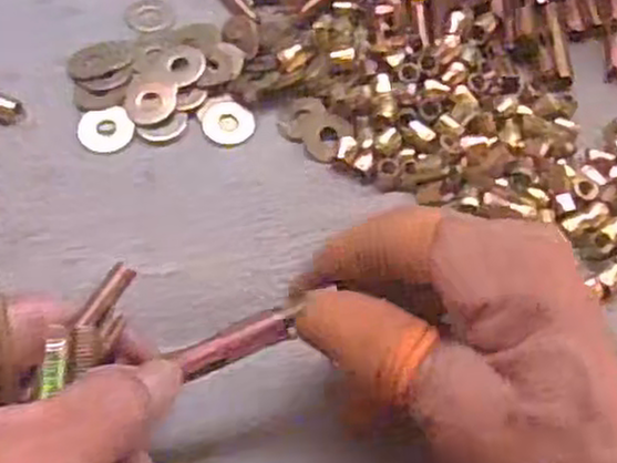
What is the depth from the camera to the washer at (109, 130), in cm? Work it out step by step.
Edge pixels: (76, 130), (135, 130)
Physical size across the view ~ 2.4 cm
Apparent size = 135 - 76 = 59 px
Focal length ~ 820 px
Distance = focal length * physical size / apparent size = 820 * 2.4 / 59 = 33.4 cm
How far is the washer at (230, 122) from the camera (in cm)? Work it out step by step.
Edge pixels: (198, 121), (255, 121)
Physical size across the view ~ 2.4 cm
Apparent size = 255 - 198 = 57 px
Distance = focal length * physical size / apparent size = 820 * 2.4 / 57 = 34.5 cm
